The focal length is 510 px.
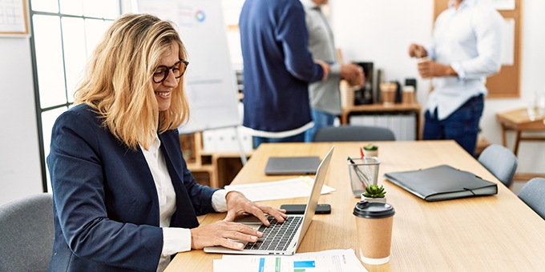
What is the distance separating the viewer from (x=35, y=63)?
210 centimetres

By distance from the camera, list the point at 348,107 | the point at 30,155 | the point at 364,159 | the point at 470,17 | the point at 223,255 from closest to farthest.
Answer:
the point at 223,255
the point at 364,159
the point at 30,155
the point at 470,17
the point at 348,107

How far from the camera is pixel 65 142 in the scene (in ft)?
4.12

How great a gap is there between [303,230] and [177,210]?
487mm

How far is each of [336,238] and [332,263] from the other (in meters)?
0.18

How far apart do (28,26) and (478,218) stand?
1.77 m

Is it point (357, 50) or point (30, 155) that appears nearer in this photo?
point (30, 155)

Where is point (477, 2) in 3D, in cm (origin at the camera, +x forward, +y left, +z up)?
(309, -124, 81)

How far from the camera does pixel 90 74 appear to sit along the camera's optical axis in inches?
54.2

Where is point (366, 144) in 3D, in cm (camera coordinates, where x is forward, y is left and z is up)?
(263, -49, -4)

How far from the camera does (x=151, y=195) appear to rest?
1.41 metres

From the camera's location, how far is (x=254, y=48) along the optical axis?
2.79 m

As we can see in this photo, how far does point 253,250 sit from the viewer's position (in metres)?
1.22

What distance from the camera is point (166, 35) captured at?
1.39 metres

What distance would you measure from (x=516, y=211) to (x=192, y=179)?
104 centimetres

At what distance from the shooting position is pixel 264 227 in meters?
1.41

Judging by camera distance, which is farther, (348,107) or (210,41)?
(348,107)

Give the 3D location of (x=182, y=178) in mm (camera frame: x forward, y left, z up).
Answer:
(1660, 293, -139)

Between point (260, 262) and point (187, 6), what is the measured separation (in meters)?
2.25

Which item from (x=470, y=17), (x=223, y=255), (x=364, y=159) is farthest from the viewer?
(x=470, y=17)

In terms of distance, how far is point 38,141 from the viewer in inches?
83.4

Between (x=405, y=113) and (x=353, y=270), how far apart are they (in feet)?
10.8

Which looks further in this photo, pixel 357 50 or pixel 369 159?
pixel 357 50
